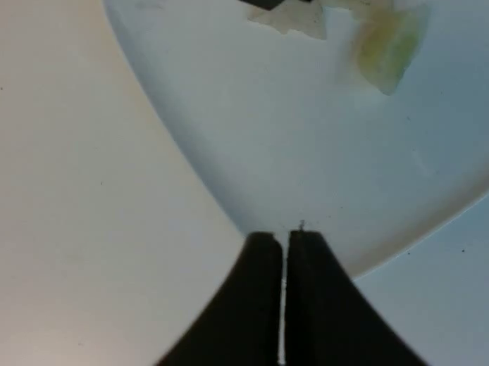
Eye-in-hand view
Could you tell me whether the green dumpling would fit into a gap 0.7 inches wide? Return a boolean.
false

